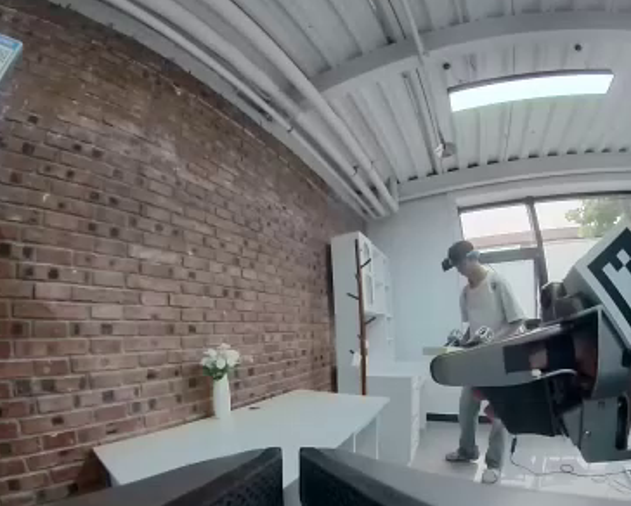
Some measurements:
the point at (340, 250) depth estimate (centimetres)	224
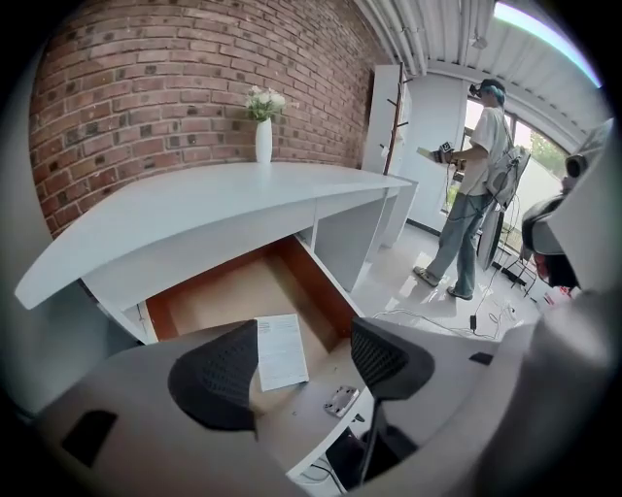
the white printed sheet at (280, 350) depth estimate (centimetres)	23
